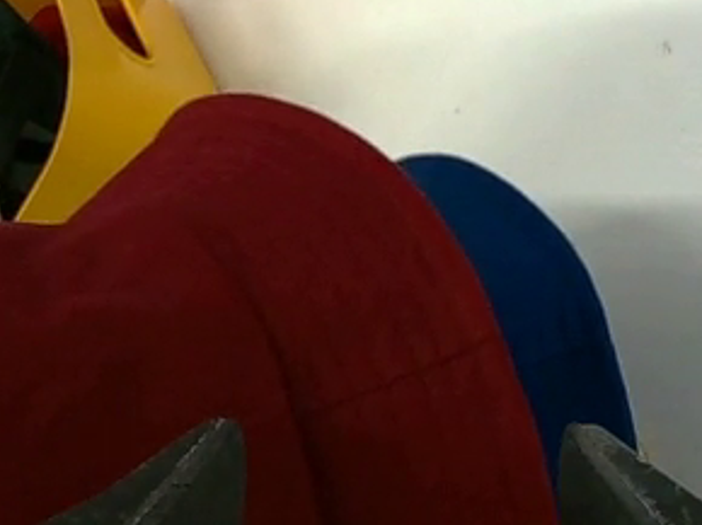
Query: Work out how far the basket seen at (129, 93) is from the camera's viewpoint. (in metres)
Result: approx. 0.454m
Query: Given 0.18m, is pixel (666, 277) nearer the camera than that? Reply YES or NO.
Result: NO
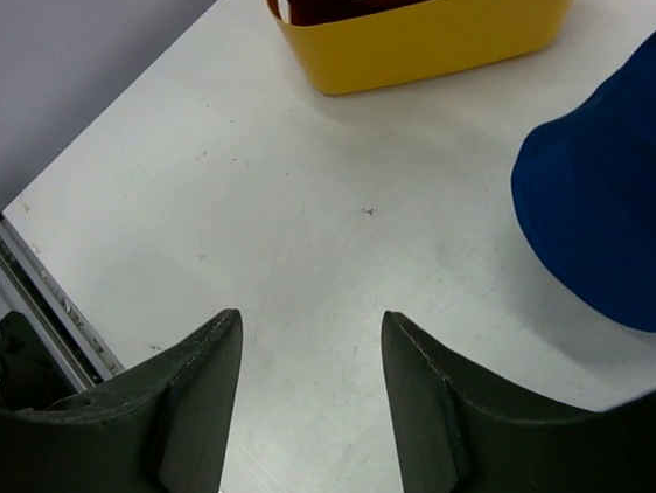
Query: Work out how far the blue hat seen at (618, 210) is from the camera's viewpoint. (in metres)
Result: approx. 0.270m
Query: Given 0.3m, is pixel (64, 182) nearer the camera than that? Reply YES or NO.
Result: NO
